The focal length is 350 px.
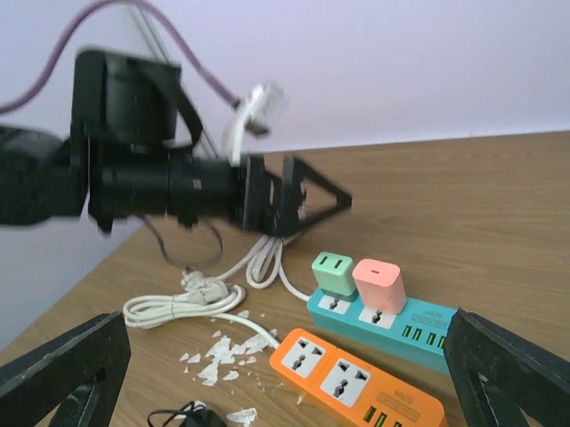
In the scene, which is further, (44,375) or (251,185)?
(251,185)

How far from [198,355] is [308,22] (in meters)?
0.570

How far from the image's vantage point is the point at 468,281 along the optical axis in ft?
1.212

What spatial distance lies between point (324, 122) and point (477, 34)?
1.040ft

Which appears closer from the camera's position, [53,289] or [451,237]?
[451,237]

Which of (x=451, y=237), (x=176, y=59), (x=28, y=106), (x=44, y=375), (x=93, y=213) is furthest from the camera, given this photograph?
(x=176, y=59)

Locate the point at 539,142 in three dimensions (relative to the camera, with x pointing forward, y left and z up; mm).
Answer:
(507, -372, 106)

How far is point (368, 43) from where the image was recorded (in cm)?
59.3

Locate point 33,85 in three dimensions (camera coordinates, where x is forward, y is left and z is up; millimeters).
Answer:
(634, 466, 238)

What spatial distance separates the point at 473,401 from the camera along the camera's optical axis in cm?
8.3

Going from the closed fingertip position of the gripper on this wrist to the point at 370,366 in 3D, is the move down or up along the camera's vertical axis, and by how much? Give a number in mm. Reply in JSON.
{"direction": "down", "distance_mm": 99}

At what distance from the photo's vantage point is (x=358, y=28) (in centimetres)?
58.3

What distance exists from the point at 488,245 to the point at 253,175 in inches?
11.43

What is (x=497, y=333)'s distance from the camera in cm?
7.8

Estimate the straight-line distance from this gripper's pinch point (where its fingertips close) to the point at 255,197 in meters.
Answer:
0.192

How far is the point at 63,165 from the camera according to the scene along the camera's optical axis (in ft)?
0.802

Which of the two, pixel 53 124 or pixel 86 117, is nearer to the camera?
pixel 86 117

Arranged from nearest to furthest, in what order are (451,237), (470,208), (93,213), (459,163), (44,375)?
(44,375)
(93,213)
(451,237)
(470,208)
(459,163)

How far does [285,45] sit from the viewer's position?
26.32 inches

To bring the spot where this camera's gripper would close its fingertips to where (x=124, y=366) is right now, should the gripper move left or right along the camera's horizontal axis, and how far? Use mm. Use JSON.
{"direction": "left", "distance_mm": 45}

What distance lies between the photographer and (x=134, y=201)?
0.879 feet

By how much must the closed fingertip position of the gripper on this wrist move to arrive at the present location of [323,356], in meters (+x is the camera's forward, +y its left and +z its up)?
(0.229, -0.034, -0.099)

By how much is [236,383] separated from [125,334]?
1.024ft

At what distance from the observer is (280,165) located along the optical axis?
770 millimetres

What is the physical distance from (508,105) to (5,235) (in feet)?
2.918

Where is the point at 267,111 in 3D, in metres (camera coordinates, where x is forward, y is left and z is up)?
(0.300, 0.016, 0.089)

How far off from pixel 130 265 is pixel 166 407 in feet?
1.124
